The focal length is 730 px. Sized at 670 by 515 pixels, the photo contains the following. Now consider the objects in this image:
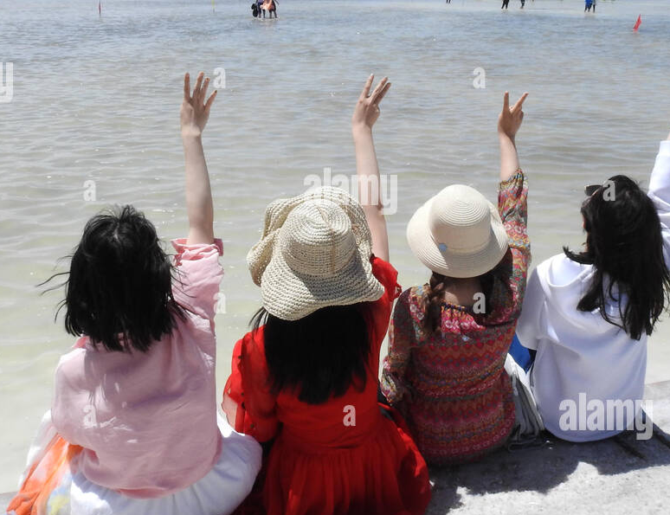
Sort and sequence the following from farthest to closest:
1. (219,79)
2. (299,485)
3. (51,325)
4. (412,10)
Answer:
(412,10) > (219,79) > (51,325) > (299,485)

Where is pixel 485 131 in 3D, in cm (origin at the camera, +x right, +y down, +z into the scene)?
(214, -179, 1025)

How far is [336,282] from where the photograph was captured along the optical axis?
2.37 meters

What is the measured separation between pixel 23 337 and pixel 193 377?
112 inches

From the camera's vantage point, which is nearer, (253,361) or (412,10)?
(253,361)

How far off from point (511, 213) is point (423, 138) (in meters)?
6.97

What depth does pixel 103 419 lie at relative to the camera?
241cm

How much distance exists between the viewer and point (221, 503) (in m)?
2.66

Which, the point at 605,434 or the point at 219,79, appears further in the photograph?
the point at 219,79

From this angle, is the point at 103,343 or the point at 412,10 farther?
the point at 412,10

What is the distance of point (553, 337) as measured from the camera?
2981 mm

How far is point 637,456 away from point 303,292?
167 centimetres

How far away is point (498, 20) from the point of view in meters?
35.5

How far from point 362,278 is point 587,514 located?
1.14 metres

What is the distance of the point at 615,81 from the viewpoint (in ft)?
49.4

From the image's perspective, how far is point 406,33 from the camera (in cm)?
2696

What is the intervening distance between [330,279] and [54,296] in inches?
143

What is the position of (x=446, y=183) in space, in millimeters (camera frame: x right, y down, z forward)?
(1219, -809, 7913)

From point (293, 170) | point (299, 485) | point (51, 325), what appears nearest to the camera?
point (299, 485)

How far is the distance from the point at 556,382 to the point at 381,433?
85cm

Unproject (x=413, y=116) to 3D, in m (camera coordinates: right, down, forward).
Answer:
(1.22, -2.21, 11.26)

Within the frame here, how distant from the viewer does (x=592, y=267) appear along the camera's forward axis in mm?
2781

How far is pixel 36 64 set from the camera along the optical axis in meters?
17.0
